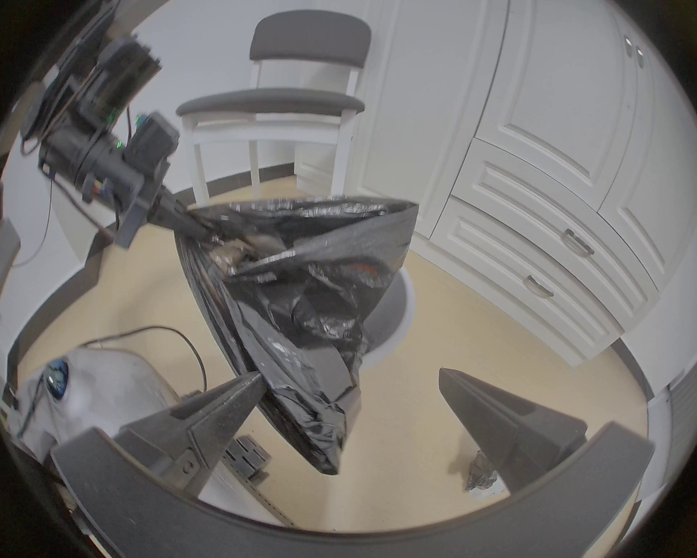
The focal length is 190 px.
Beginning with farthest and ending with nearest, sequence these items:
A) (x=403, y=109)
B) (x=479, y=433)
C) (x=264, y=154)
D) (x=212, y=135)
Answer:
(x=264, y=154)
(x=403, y=109)
(x=212, y=135)
(x=479, y=433)

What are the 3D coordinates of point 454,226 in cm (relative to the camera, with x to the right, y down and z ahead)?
(34.4, -17.3, 55.3)

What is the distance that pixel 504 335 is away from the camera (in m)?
0.49

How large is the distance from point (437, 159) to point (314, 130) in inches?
15.50

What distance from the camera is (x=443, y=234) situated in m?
0.59

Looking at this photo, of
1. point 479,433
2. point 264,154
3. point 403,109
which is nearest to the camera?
point 479,433

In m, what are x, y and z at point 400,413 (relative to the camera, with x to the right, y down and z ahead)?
(0.104, 0.271, 0.324)

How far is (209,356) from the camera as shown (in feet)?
1.11

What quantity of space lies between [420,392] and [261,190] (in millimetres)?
1138

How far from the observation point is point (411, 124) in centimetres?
47.2

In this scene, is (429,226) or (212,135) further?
(429,226)

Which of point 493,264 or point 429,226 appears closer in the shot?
point 493,264

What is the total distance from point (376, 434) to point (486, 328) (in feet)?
1.49

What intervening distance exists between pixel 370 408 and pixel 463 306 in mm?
433

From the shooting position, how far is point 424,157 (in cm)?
50.6

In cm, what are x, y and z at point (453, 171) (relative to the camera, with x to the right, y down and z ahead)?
(31.2, -32.1, 47.1)

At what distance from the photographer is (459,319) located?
20.20 inches

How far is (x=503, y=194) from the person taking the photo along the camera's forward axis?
1.316ft

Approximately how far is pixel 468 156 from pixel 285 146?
1.03 m

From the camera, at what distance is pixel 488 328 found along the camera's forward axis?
50.4 cm

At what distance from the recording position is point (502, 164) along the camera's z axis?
36.4 cm

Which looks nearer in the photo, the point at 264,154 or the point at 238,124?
the point at 238,124

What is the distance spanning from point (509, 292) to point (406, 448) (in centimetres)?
57.1
